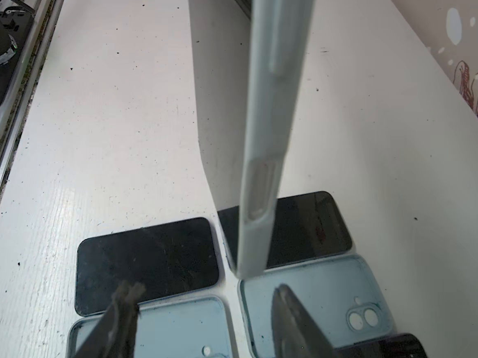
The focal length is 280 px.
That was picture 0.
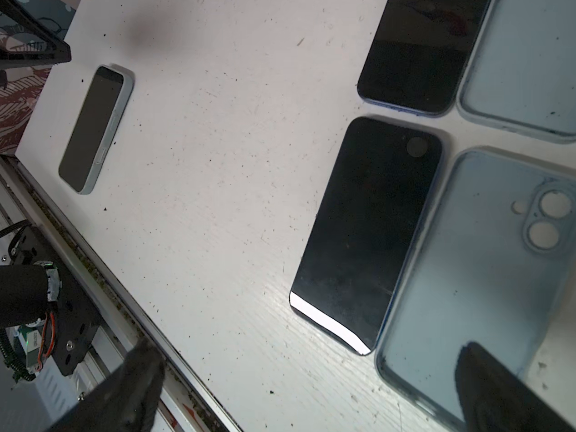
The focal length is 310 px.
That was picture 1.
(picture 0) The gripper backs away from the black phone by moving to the right.
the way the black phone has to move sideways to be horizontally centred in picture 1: left.
